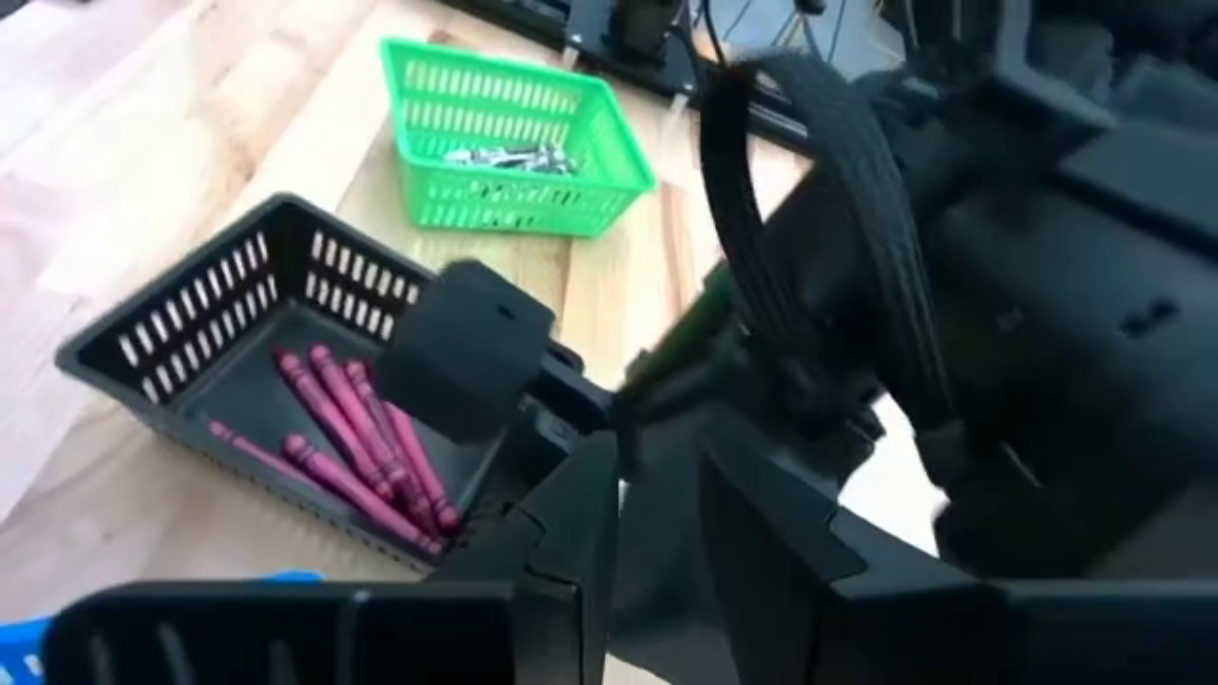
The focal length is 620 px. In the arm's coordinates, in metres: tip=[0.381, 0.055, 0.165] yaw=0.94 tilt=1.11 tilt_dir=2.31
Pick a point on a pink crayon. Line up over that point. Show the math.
Pink crayon: at (429, 488)
Going straight down, the gripper lands at: (464, 674)
Error right in the picture ≈ -0.028 m
Error up in the picture ≈ 0.070 m
Picture right, in the arm's axes = (cos(yaw), sin(yaw)) = (cos(0.94), sin(0.94)) = (0.590, 0.808)
Picture up, in the arm's axes = (-sin(yaw), cos(yaw)) = (-0.808, 0.590)
Move = error right × picture right + error up × picture up = -0.028 × (0.590, 0.808) + 0.070 × (-0.808, 0.590) = (-0.073, 0.019) m
Target = tip + move = (0.381, 0.055) + (-0.073, 0.019) = (0.308, 0.074) m
Length of the move = √((-0.073)² + 0.019²) = 0.075 m
Lined up already (within 0.02 m)? 0.075 ≥ 0.02, so no
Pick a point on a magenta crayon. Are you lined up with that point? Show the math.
Magenta crayon: at (328, 415)
Going straight down, the gripper lands at: (464, 674)
Error right in the picture ≈ -0.076 m
Error up in the picture ≈ 0.094 m
Picture right, in the arm's axes = (cos(yaw), sin(yaw)) = (cos(0.94), sin(0.94)) = (0.590, 0.808)
Picture up, in the arm's axes = (-sin(yaw), cos(yaw)) = (-0.808, 0.590)
Move = error right × picture right + error up × picture up = -0.076 × (0.590, 0.808) + 0.094 × (-0.808, 0.590) = (-0.121, -0.006) m
Target = tip + move = (0.381, 0.055) + (-0.121, -0.006) = (0.260, 0.049) m
Length of the move = √((-0.121)² + (-0.006)²) = 0.121 m
Lined up (within 0.02 m)? 0.121 ≥ 0.02, so no
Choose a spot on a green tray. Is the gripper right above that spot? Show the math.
Green tray: at (476, 101)
Going straight down, the gripper lands at: (464, 674)
Error right in the picture ≈ -0.053 m
Error up in the picture ≈ 0.339 m
Picture right, in the arm's axes = (cos(yaw), sin(yaw)) = (cos(0.94), sin(0.94)) = (0.590, 0.808)
Picture up, in the arm's axes = (-sin(yaw), cos(yaw)) = (-0.808, 0.590)
Move = error right × picture right + error up × picture up = -0.053 × (0.590, 0.808) + 0.339 × (-0.808, 0.590) = (-0.305, 0.157) m
Target = tip + move = (0.381, 0.055) + (-0.305, 0.157) = (0.076, 0.212) m
Length of the move = √((-0.305)² + 0.157²) = 0.343 m
Lined up (within 0.02 m)? 0.343 ≥ 0.02, so no
